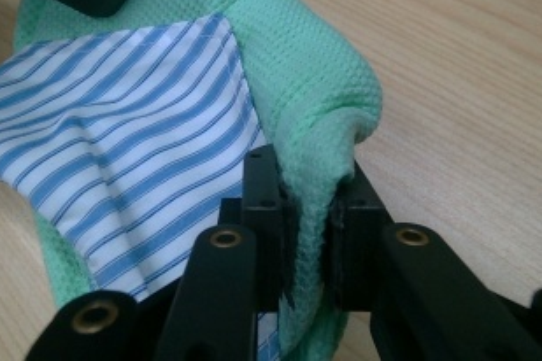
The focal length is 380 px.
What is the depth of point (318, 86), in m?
0.091
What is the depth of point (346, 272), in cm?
7.4
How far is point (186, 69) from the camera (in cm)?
13.0
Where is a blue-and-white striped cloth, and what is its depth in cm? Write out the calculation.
Pixel: (109, 121)
Endpoints: (43, 215), (216, 14)
Apparent size = √((216 - 43)² + (215 - 14)²) = 265 px
Actual size ≈ 8.0 cm
Distance = focal length · actual size / apparent size = 380 · 8.0 / 265 = 11.5 cm
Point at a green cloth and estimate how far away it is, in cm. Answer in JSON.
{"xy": [313, 83], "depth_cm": 9.2}
